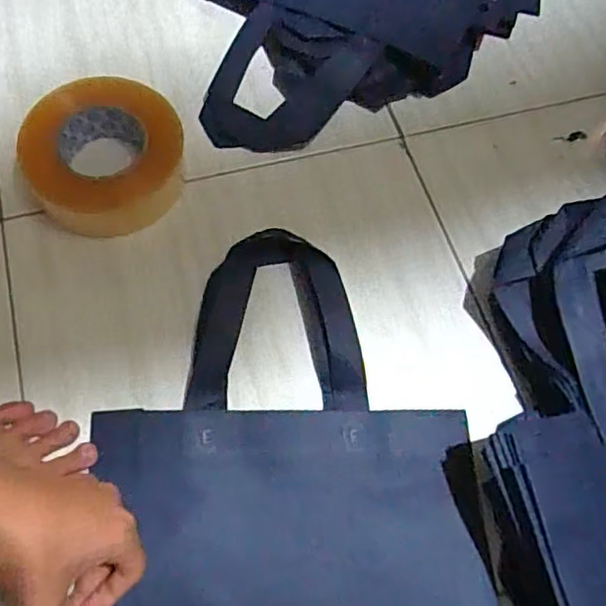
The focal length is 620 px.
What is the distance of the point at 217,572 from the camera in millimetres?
474

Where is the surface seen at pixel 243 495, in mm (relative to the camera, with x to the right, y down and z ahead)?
(-47, 145, 490)

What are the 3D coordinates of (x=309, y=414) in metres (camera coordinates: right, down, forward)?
(0.004, 0.087, 0.512)

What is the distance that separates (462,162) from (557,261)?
171 millimetres

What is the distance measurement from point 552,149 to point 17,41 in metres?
0.58

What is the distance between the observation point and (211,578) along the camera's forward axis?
47.2 cm

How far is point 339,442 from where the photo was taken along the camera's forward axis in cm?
50.6

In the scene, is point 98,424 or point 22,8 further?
point 22,8

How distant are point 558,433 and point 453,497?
0.303 ft

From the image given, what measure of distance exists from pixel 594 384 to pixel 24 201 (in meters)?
0.50

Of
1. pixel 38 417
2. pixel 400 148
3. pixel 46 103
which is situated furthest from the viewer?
pixel 400 148

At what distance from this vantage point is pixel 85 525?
0.38 metres

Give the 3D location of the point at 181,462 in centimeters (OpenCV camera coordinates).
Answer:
(-9.5, 12.1, 48.5)

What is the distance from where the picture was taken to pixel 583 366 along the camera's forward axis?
501mm

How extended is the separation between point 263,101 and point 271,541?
397mm

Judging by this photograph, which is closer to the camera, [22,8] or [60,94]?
[60,94]

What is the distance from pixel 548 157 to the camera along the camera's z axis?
654mm

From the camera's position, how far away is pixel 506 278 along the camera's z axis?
21.31 inches

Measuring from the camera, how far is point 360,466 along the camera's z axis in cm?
50.5

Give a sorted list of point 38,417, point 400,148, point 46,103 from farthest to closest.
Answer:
point 400,148 → point 46,103 → point 38,417

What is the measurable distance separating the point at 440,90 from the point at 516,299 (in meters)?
0.25

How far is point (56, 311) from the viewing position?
0.53 metres

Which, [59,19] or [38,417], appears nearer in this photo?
[38,417]
